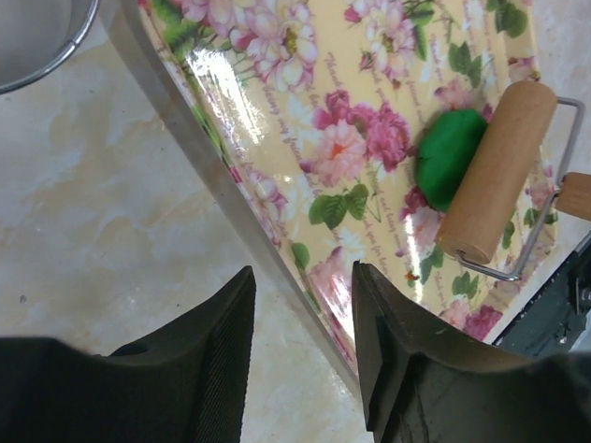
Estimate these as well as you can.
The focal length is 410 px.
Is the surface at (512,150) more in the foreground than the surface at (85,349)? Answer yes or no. no
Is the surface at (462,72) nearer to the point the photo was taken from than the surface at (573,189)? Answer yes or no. no
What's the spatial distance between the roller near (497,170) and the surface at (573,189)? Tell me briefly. It comes to 3.7cm.
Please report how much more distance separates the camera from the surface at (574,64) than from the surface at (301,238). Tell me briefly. Looks like 12.0cm.
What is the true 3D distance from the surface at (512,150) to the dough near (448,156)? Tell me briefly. Straight line: 3.3cm.
